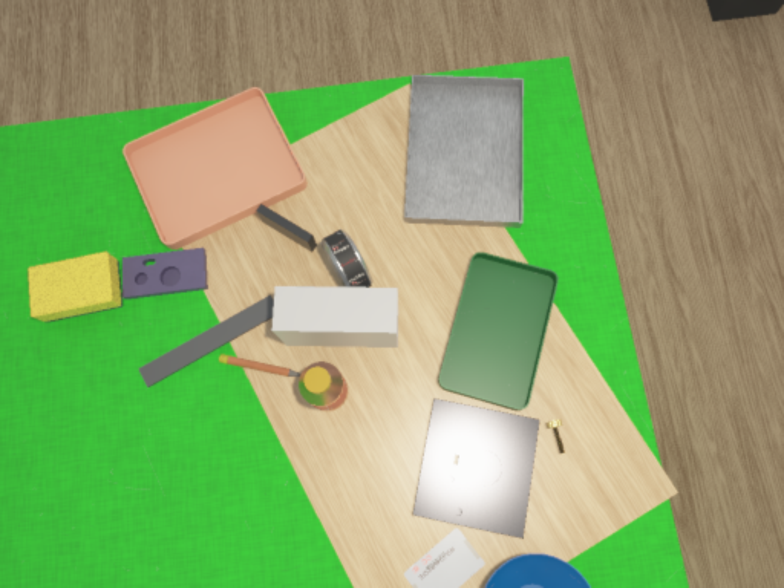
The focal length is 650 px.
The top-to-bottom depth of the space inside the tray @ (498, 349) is 2.0 cm.
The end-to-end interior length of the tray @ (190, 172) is 21.2 cm.
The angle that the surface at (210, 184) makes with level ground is 0°.
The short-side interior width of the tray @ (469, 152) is 15.8 cm.
